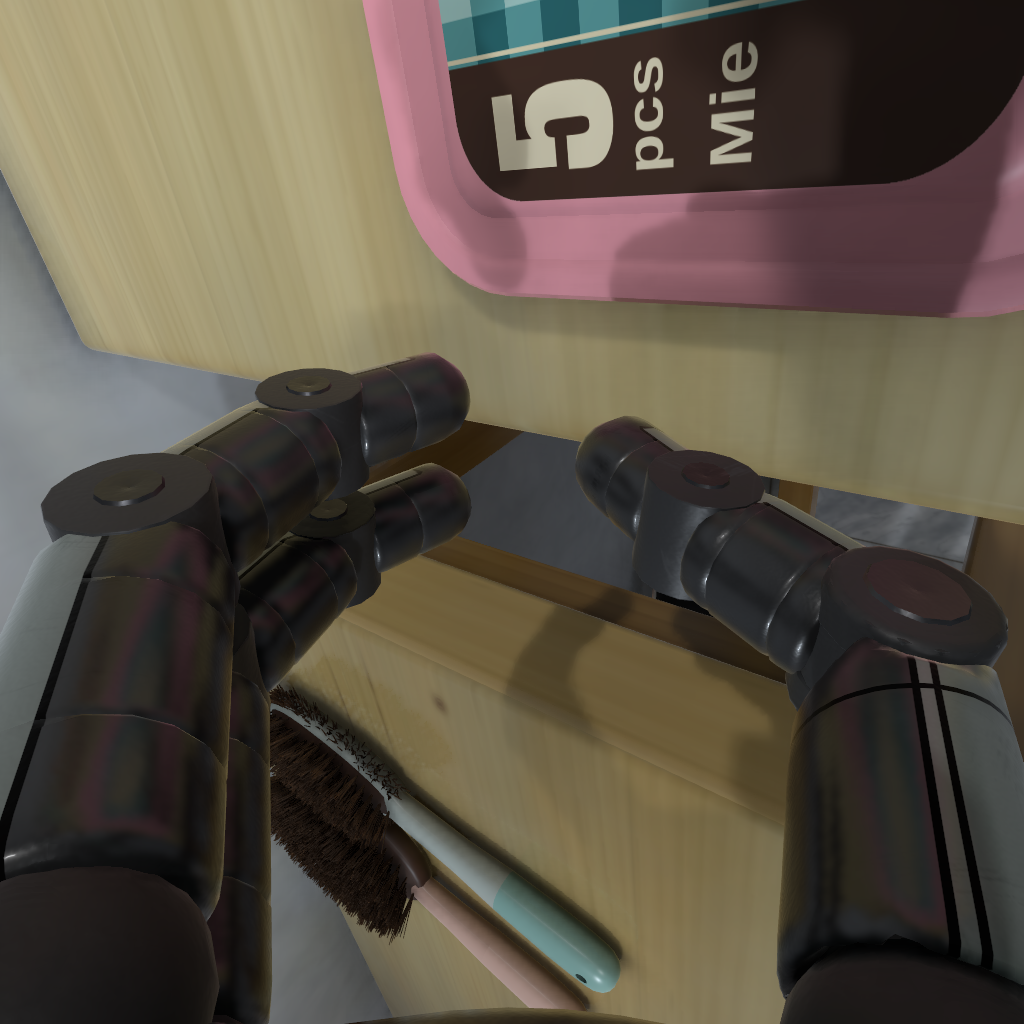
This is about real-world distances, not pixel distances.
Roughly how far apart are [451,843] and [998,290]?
0.30 m

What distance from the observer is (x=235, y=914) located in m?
0.06

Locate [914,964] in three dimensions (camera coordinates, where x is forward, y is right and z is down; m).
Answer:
(0.048, 0.029, 0.033)

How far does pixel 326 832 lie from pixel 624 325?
321 mm

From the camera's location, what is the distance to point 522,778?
25.9 centimetres

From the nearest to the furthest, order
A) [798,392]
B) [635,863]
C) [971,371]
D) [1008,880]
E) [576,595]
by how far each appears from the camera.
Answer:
[1008,880] < [971,371] < [798,392] < [635,863] < [576,595]

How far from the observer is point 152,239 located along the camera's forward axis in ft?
0.86

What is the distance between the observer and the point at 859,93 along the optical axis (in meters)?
0.10

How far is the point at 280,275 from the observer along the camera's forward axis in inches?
8.88

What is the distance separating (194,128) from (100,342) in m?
0.17

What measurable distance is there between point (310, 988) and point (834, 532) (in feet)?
2.51

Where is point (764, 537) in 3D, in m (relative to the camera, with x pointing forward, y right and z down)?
(0.092, 0.035, 0.004)

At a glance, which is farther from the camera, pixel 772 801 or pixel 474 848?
pixel 474 848

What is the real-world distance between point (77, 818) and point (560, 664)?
212 mm

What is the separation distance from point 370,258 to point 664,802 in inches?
7.55

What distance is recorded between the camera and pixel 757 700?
0.724 ft

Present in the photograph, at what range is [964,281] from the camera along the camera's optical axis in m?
0.10

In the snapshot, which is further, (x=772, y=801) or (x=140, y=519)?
(x=772, y=801)

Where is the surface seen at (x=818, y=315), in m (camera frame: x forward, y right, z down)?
(0.131, 0.061, -0.039)

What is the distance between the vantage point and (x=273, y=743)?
1.112 feet

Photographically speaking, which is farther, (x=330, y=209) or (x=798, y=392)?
(x=330, y=209)

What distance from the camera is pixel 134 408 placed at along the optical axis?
1.296 ft

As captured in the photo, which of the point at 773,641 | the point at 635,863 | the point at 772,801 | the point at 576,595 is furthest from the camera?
the point at 576,595
